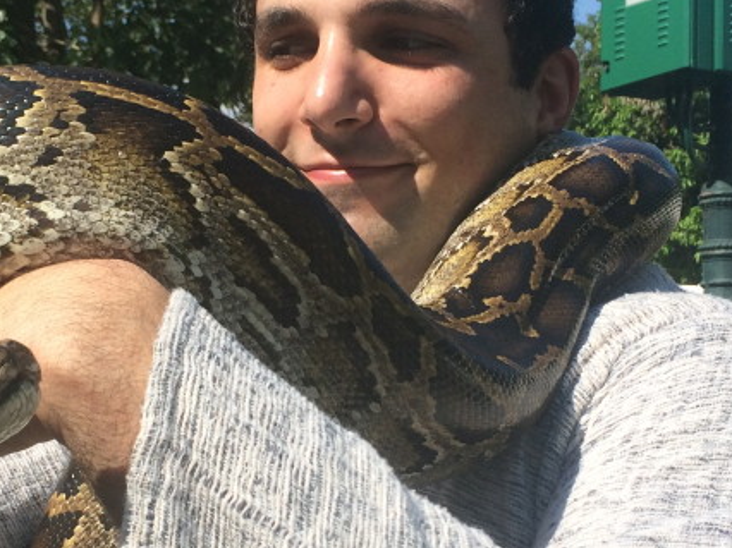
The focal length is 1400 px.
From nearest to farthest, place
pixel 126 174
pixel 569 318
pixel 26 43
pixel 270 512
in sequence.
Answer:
pixel 270 512, pixel 126 174, pixel 569 318, pixel 26 43

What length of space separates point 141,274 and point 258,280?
436mm

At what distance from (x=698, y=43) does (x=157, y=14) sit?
4922 millimetres

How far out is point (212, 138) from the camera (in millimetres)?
1706

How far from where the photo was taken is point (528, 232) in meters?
2.13

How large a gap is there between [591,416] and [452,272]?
1.87 feet

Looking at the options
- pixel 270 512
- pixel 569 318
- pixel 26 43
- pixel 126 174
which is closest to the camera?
pixel 270 512

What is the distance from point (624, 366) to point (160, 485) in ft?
2.52

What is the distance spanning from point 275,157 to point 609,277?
0.64 m

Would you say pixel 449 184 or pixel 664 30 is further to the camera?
pixel 664 30

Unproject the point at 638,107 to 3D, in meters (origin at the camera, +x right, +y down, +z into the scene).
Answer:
(5.58, -3.40, 29.20)

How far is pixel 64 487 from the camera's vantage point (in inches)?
78.8

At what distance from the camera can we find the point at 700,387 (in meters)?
1.52

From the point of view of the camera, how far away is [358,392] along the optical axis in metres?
1.85

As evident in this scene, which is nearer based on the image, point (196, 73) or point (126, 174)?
point (126, 174)

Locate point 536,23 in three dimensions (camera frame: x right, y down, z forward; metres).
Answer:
(0.25, -0.36, 2.07)

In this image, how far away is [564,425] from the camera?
1.69m

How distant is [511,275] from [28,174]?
78 centimetres

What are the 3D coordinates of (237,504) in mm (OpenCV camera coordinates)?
(-100, 180, 1080)

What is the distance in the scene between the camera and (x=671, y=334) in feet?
5.47

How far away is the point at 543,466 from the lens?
1694 mm

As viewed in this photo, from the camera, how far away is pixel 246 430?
1114mm

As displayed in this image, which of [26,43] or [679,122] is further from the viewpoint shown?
[26,43]
